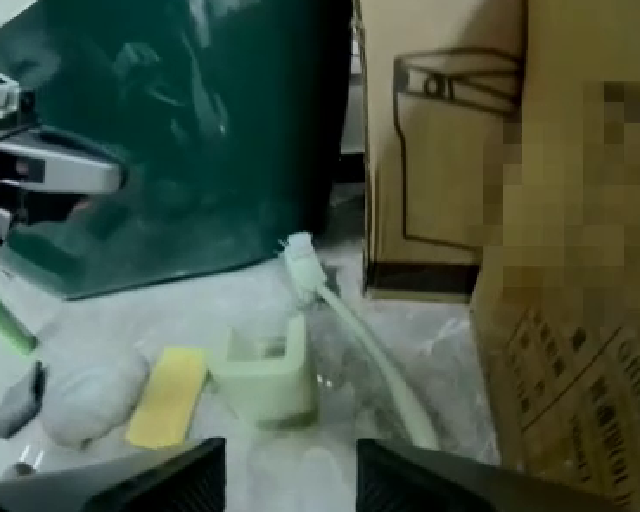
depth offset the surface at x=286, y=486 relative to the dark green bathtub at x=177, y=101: -103 mm
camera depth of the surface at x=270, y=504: 178 mm
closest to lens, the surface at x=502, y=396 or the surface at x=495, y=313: The surface at x=502, y=396
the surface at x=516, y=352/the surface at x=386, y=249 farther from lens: The surface at x=386, y=249
